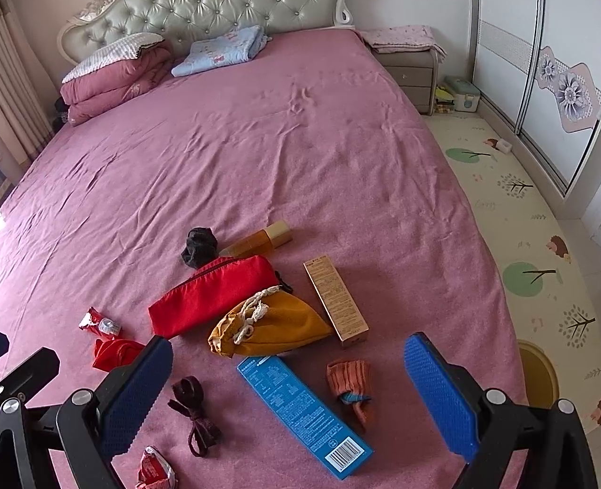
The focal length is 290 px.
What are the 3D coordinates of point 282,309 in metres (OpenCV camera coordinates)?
(-0.022, 0.080, 0.350)

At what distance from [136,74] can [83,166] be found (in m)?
0.676

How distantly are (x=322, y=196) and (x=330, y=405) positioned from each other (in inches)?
13.97

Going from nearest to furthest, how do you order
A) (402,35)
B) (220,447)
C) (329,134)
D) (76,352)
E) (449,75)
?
(220,447), (76,352), (329,134), (402,35), (449,75)

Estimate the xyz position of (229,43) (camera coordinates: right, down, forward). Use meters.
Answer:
(-0.375, -1.115, 1.292)

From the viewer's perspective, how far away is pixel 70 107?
3.986 ft

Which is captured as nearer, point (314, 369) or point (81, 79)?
point (314, 369)

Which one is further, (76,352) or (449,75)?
(449,75)

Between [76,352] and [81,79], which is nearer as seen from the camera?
[76,352]

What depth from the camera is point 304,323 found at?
0.338 meters

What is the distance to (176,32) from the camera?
1.355 m

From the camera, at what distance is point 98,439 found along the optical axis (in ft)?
0.175

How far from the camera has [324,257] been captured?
1.317 ft

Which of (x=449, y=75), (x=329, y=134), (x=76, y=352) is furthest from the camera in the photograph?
(x=449, y=75)

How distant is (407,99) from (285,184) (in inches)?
20.24

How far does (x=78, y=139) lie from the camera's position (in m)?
1.107

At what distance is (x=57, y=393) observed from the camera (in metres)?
0.334

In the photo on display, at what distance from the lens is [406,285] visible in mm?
396

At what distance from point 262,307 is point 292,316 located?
0.137 ft

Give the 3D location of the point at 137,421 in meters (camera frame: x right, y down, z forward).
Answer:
(-0.056, 0.061, 0.075)

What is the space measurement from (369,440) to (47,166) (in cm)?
169.1

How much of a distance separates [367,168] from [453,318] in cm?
33.3

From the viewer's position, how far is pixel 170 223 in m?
0.549
